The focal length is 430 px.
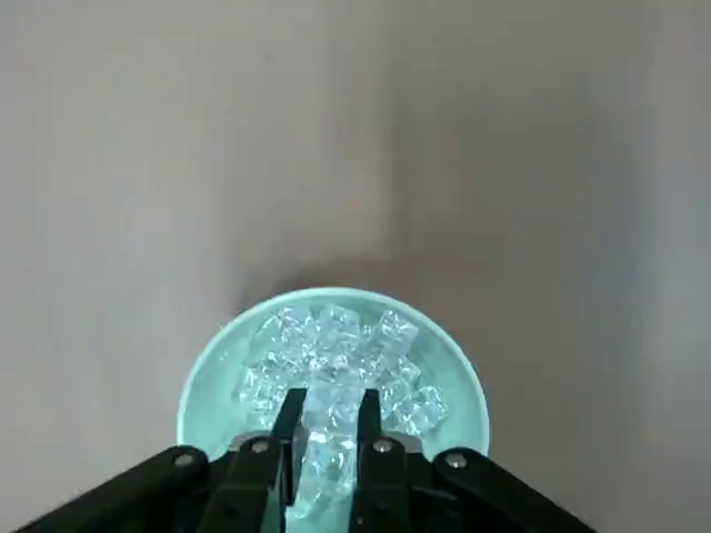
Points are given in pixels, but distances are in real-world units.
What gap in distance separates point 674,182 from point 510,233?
0.300 feet

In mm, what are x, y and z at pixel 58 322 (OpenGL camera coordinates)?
(-163, -27, -233)

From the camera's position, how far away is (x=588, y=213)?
0.750 ft

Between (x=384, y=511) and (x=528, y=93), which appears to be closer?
(x=384, y=511)

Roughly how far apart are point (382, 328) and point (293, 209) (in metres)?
0.077

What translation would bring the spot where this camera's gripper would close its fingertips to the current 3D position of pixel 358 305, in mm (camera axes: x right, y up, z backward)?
(9, 35, -41)

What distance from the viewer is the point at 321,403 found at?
218 millimetres

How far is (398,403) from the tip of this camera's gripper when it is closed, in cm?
7.0

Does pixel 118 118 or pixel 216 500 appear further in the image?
pixel 118 118

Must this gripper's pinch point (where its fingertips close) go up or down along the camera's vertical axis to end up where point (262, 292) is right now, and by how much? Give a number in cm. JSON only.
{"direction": "up", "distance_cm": 4.0}

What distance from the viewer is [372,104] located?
220mm

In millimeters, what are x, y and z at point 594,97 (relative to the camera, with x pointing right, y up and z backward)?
(123, 91, -221)

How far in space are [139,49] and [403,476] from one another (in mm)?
232

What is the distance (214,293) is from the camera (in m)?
0.232

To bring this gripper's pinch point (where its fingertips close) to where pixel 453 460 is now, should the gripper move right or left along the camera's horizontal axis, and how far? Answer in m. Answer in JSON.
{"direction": "right", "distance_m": 0.031}

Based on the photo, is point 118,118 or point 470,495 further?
point 118,118

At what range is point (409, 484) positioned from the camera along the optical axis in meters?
0.093

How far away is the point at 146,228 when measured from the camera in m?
0.227

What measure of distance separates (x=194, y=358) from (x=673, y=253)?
26.7 centimetres

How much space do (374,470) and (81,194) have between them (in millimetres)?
213

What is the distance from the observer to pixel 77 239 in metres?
0.227

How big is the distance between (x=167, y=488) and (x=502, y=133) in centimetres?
21.1

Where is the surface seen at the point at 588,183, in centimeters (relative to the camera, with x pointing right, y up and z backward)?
(12.2, 4.7, -22.7)

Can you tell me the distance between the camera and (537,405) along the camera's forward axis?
24.2cm

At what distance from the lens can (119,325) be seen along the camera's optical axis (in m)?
0.233
